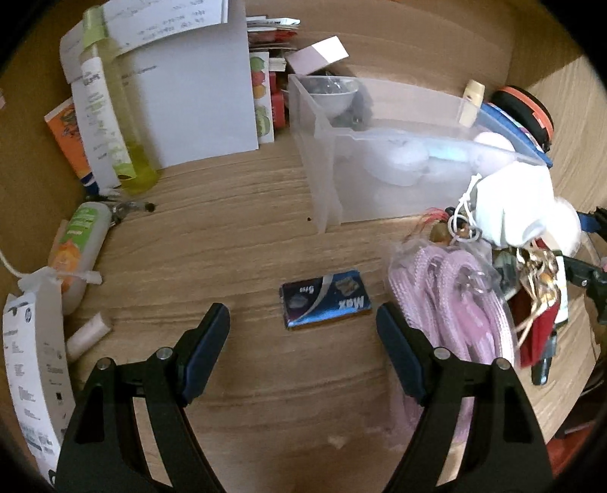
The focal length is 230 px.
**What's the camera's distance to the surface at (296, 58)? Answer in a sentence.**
The image puts the surface at (296, 58) at a depth of 0.208m.

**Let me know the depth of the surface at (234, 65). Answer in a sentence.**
Looking through the camera, the surface at (234, 65) is about 0.161m away.

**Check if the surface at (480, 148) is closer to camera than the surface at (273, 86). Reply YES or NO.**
YES

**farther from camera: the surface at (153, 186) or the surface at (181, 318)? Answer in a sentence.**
Of the surface at (153, 186) and the surface at (181, 318), the one sitting further away is the surface at (153, 186).

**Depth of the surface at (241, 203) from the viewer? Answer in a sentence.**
The distance from the camera to the surface at (241, 203) is 0.184m.

